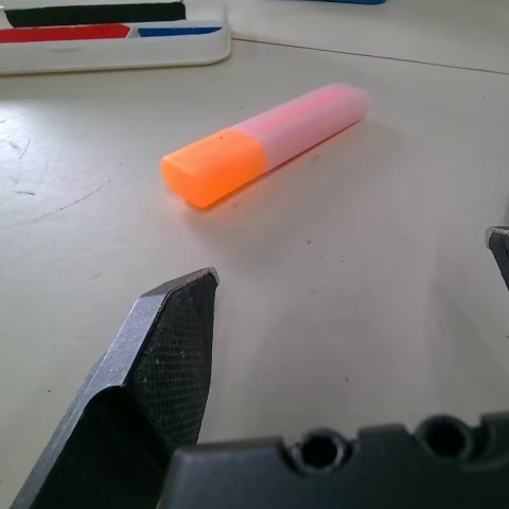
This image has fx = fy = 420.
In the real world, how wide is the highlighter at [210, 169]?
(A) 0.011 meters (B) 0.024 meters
B
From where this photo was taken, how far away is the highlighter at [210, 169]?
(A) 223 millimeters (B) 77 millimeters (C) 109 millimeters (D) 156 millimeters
D
